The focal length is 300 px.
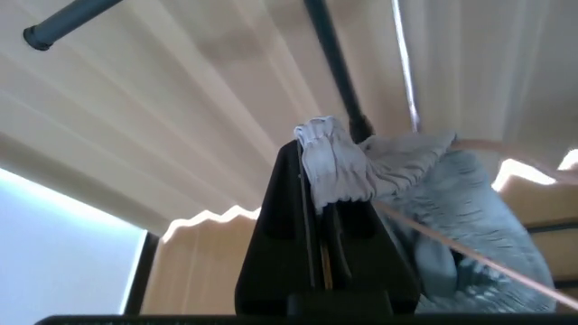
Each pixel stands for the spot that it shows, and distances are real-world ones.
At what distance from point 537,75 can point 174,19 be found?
2.326 feet

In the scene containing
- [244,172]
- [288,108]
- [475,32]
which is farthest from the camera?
[244,172]

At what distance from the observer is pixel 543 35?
0.513 m

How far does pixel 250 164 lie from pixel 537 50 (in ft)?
2.290

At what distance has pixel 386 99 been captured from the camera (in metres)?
0.641

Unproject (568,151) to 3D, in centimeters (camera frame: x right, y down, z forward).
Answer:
(74.8, -3.0, 76.1)

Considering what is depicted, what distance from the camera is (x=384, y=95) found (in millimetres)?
629

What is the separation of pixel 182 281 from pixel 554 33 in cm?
150.1

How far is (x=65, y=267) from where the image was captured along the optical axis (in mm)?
1083

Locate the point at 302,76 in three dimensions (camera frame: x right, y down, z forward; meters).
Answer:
(0.037, -0.176, 0.596)

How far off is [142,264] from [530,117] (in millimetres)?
1556

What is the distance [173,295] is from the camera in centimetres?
135.5

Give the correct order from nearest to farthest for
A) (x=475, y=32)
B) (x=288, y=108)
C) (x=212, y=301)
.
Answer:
(x=475, y=32)
(x=288, y=108)
(x=212, y=301)

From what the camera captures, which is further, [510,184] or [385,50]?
[510,184]

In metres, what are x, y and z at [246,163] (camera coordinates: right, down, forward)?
(-0.115, 0.003, 0.871)

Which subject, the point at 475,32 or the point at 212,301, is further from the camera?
the point at 212,301

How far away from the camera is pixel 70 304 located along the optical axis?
1099 mm

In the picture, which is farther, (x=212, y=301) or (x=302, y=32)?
(x=212, y=301)

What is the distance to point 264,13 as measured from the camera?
19.21 inches

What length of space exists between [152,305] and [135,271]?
194 mm

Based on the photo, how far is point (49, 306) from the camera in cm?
104.0

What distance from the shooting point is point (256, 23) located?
1.644 feet

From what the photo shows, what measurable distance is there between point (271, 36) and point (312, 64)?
0.102 meters
